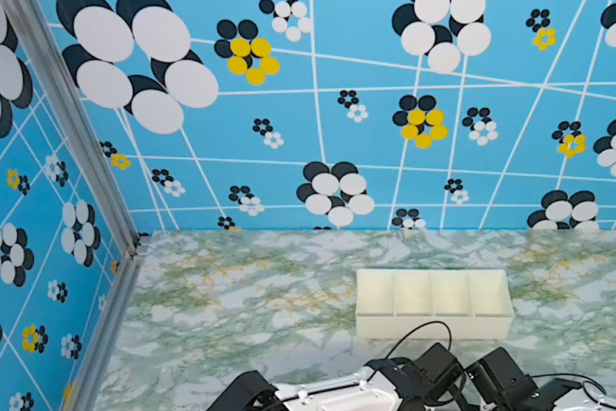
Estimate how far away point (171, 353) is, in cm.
105.4
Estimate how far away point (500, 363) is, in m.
0.751
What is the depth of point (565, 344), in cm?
106.0
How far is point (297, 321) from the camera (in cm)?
109.7
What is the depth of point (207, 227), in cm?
125.4
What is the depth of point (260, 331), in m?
1.086
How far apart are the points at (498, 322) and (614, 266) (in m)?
0.336
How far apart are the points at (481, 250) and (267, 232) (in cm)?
46.6
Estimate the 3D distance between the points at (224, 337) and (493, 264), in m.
0.572
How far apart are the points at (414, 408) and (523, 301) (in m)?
0.519
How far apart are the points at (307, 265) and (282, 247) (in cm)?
7.9
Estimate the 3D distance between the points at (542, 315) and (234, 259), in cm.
64.5
